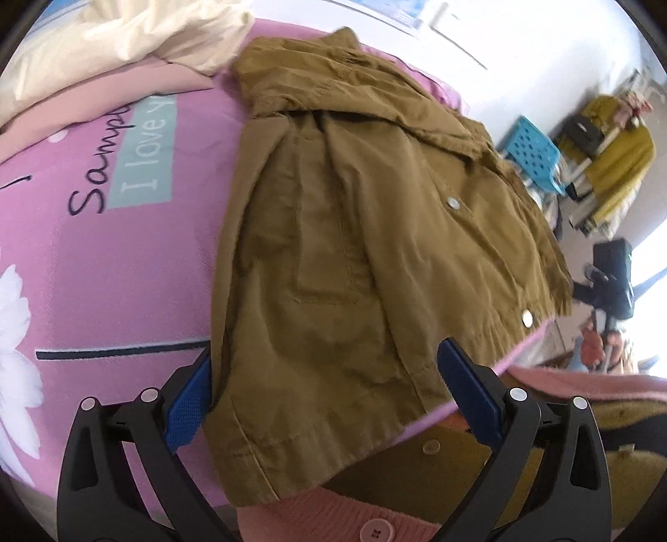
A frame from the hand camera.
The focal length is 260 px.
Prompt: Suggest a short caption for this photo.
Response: Gripper over an olive-brown garment on a bed

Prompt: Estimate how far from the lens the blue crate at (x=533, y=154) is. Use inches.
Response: 23.5 inches.

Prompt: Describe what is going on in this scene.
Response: An olive-brown garment with metal snaps is spread out on a bed with a pink-purple printed cover, and two black gripper fingers with blue pads reach in from the bottom of the view. Cream and pink fabric lies at the upper left. In the background on the right are a light blue basket, some hanging clothes and bags, and another black device with a hand near it.

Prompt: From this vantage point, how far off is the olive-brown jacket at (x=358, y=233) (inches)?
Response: 5.3 inches.

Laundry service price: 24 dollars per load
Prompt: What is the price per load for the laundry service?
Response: 24 dollars

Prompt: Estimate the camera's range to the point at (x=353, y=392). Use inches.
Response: 4.1 inches.

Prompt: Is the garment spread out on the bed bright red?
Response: No, it is an olive-brown colour.

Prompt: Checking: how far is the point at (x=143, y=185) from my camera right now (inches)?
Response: 4.7 inches.

